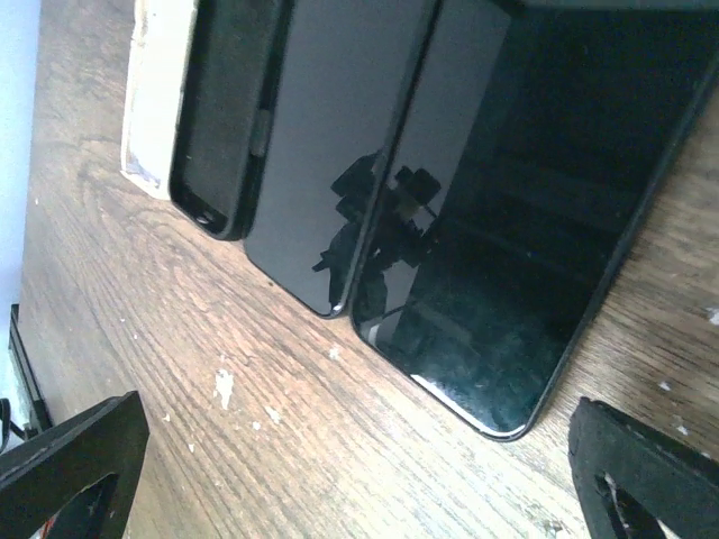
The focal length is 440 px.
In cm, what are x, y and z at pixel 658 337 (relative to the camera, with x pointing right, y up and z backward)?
(6.8, -1.5, -9.7)

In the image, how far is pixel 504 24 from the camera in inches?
4.39

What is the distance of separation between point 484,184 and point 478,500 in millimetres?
92

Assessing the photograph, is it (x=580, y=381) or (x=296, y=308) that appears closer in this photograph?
(x=580, y=381)

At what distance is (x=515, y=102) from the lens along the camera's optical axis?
0.11 metres

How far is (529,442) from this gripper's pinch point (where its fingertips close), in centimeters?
5.2

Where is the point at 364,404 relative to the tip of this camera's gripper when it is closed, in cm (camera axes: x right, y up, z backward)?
(0.1, -1.5, -6.5)

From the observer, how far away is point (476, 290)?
12.0cm

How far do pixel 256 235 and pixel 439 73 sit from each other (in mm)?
104

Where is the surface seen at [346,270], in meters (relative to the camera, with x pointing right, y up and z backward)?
(-0.004, 0.000, -0.154)

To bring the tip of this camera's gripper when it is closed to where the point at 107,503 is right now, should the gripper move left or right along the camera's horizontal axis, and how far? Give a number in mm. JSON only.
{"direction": "left", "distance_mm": 49}

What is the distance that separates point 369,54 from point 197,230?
146 mm

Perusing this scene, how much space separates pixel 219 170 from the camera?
0.22m

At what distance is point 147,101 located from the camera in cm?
27.7

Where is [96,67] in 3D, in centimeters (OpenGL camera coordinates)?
(-21.7, 16.8, -36.0)

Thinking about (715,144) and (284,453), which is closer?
(715,144)

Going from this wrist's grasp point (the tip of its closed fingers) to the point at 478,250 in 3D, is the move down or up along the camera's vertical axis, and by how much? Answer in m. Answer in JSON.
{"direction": "up", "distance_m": 0.039}

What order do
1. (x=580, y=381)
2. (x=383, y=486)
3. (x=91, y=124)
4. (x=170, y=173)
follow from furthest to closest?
(x=91, y=124) → (x=170, y=173) → (x=383, y=486) → (x=580, y=381)

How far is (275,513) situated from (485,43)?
0.20m

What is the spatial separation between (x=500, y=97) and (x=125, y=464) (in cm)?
12.1

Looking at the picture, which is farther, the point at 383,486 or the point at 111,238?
the point at 111,238

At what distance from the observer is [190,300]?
252 millimetres

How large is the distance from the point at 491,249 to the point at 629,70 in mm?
50

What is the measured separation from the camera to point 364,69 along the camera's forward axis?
14.5 centimetres

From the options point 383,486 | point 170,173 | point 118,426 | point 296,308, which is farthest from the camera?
point 170,173

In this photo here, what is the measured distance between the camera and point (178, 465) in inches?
10.54

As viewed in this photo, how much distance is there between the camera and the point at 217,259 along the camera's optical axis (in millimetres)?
230
